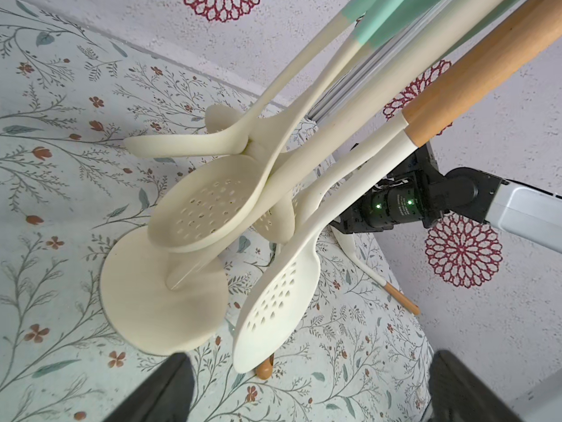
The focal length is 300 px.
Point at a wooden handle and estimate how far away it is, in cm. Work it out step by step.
Position in the image: (556, 10)
Endpoints: (508, 17), (537, 54)
Size in pixels = √((537 − 508)² + (54 − 17)²) = 47 px
Actual size ≈ 2.4 cm
Distance from the camera = focal length × actual size ÷ size in pixels = 300 × 2.4 ÷ 47 = 15.3 cm
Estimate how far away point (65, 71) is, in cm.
37.9
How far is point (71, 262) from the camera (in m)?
0.281
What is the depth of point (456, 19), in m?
0.166
